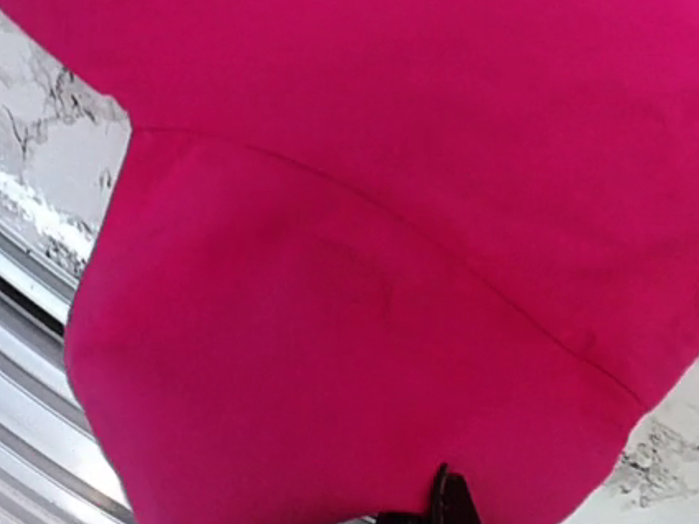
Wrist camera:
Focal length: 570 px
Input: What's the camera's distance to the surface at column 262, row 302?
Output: 0.17 m
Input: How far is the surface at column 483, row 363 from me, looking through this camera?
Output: 0.19 m
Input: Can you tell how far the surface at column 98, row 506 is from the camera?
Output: 0.20 m
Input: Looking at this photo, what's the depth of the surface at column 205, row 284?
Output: 0.17 m
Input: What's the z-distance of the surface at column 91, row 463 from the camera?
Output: 0.20 m
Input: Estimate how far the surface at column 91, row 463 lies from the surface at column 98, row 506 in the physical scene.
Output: 0.02 m
